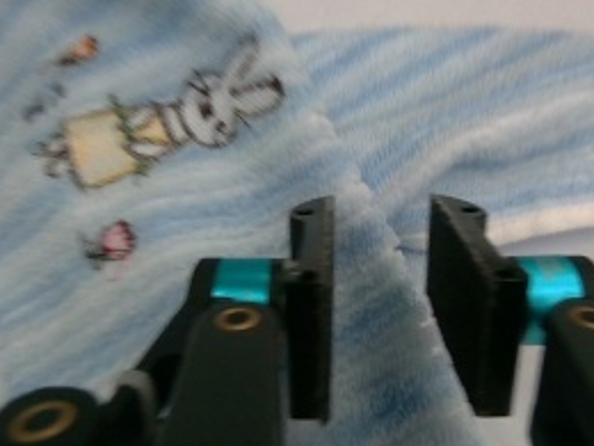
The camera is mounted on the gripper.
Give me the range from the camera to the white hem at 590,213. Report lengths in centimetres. about 13.8 centimetres
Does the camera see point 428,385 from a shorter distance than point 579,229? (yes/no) yes
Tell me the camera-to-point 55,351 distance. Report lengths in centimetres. about 11.6 centimetres
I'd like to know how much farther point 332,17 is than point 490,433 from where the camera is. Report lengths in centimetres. about 10.3 centimetres
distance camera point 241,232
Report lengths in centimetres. about 12.5 centimetres
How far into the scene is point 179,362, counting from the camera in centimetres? about 6.8 centimetres
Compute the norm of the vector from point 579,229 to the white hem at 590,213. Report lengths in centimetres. about 0.6 centimetres
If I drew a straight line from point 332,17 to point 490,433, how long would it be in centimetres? about 16.9 centimetres
